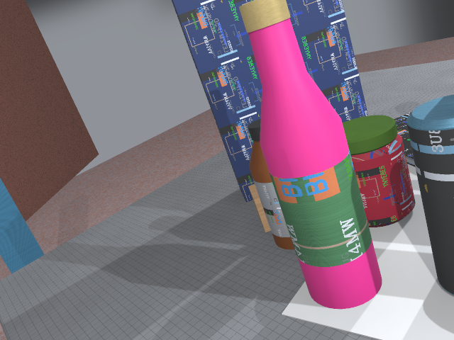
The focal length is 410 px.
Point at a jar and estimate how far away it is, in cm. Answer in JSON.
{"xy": [380, 168], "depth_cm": 36.5}
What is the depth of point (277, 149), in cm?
27.4
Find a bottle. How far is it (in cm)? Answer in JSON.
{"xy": [310, 166], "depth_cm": 27.0}
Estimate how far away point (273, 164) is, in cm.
28.4
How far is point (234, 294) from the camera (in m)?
0.38
